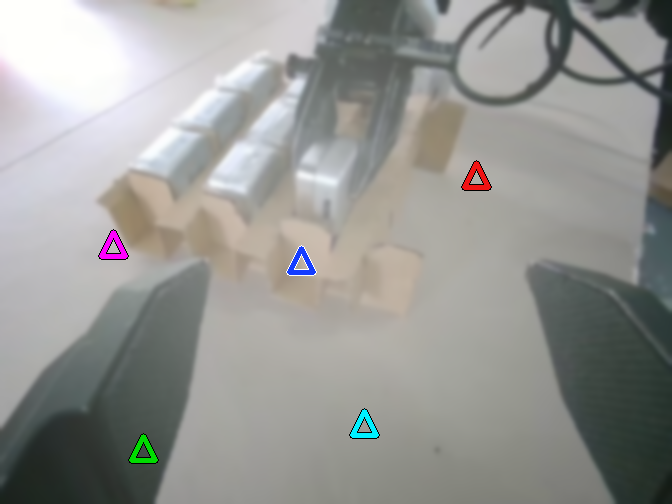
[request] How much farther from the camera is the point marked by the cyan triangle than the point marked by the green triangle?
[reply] 4.8 inches.
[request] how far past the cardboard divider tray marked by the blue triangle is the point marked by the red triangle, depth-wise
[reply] 3.4 inches.
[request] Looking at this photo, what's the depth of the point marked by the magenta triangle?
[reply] 9.9 inches.
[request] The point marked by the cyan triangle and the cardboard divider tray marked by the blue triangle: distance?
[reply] 3.2 inches.
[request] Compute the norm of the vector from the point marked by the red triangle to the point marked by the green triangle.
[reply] 11.3 inches.
